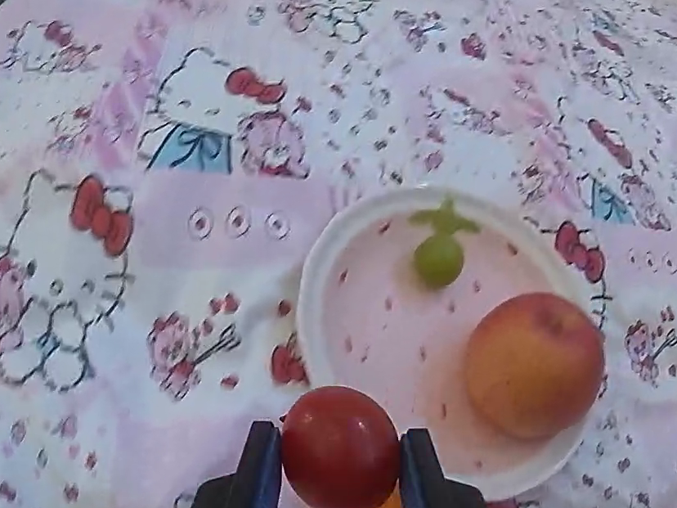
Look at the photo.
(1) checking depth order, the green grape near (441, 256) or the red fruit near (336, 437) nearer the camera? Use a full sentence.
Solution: Looking at the green grape near (441, 256) and the red fruit near (336, 437), the camera sits closer to the red fruit.
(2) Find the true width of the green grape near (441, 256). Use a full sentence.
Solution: The true width of the green grape near (441, 256) is 3 cm.
